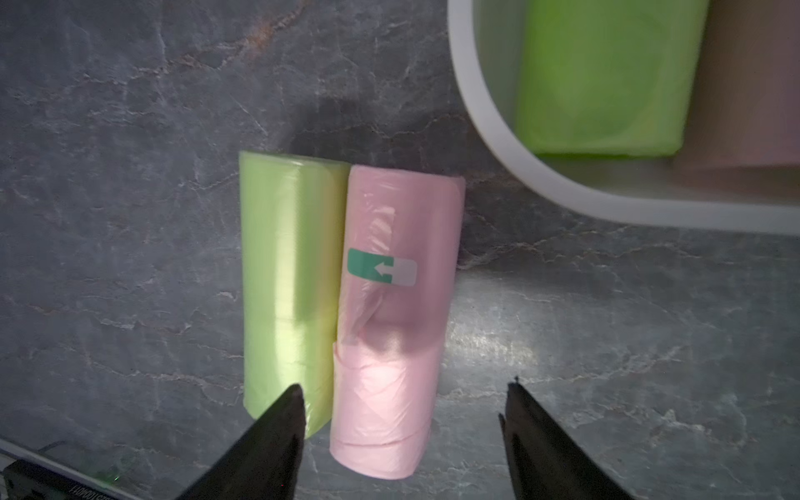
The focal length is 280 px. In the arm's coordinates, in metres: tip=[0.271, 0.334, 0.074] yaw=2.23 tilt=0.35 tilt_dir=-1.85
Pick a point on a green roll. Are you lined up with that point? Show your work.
Green roll: at (293, 188)
Where the gripper would land: (412, 368)
Error right in the image ≈ -0.048 m
Error up in the image ≈ 0.067 m
Image right, in the arm's axes = (cos(yaw), sin(yaw)) = (cos(2.23), sin(2.23)) = (-0.612, 0.790)
Image up, in the arm's axes = (-sin(yaw), cos(yaw)) = (-0.790, -0.612)
Move = error right * image right + error up * image up = -0.048 * (-0.612, 0.790) + 0.067 * (-0.790, -0.612) = (-0.024, -0.079) m
New position = tip + move = (0.271, 0.334) + (-0.024, -0.079) = (0.247, 0.255) m
Distance to move = sqrt((-0.024)^2 + (-0.079)^2) = 0.083 m
Lined up (within 0.02 m)? 0.083 >= 0.02, so no
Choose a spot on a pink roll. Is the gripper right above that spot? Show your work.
Pink roll: at (404, 207)
Where the gripper would land: (412, 368)
Error right in the image ≈ -0.004 m
Error up in the image ≈ 0.061 m
Image right, in the arm's axes = (cos(yaw), sin(yaw)) = (cos(2.23), sin(2.23)) = (-0.612, 0.790)
Image up, in the arm's axes = (-sin(yaw), cos(yaw)) = (-0.790, -0.612)
Move = error right * image right + error up * image up = -0.004 * (-0.612, 0.790) + 0.061 * (-0.790, -0.612) = (-0.046, -0.040) m
New position = tip + move = (0.271, 0.334) + (-0.046, -0.040) = (0.225, 0.294) m
Distance to move = sqrt((-0.046)^2 + (-0.040)^2) = 0.061 m
Lined up (within 0.02 m)? 0.061 >= 0.02, so no
